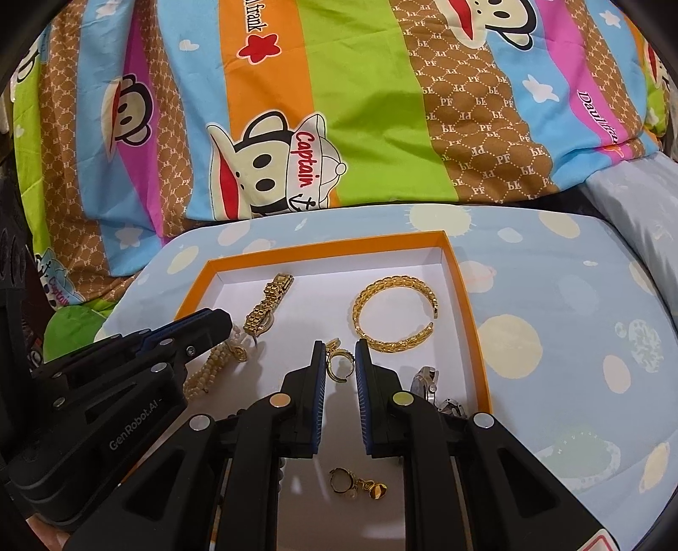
Looking at this photo, what's the depth of the point at (257, 257)? Give it in centimetres.
21.6
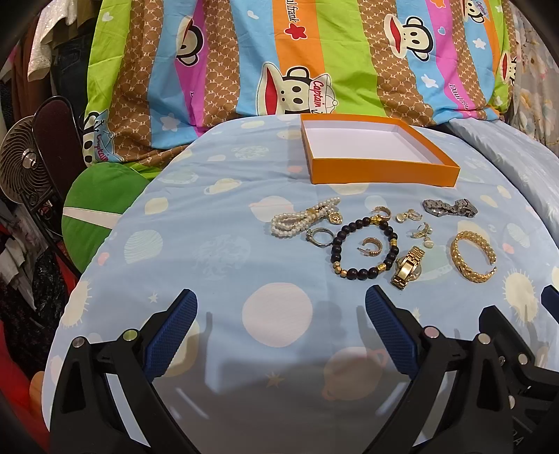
Looking at this photo, what's the depth of the point at (360, 181)? Give it in centimetres.
23.1
